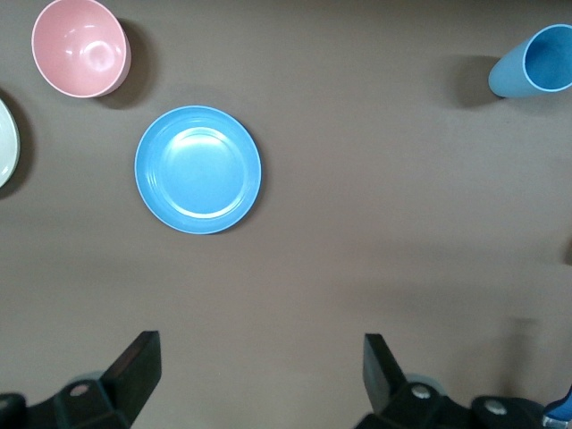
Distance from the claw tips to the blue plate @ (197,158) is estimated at 43.1 cm.
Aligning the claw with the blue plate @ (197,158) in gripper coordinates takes 12.8 cm left and 10.5 cm up.
